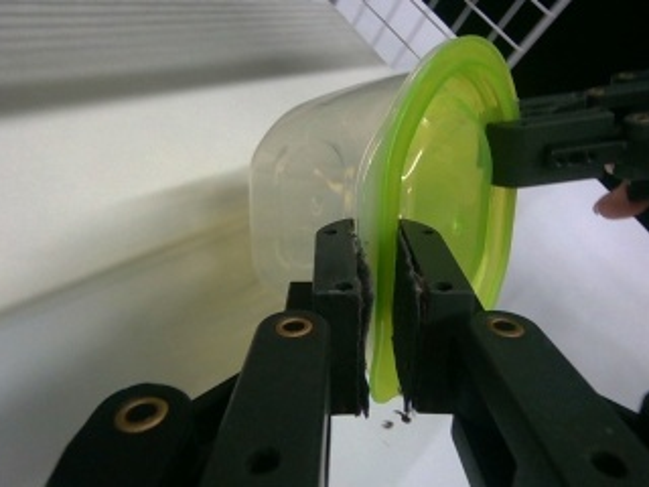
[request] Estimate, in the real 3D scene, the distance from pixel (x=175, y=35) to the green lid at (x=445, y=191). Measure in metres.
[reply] About 0.191 m.
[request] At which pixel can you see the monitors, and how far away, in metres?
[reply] Not found.
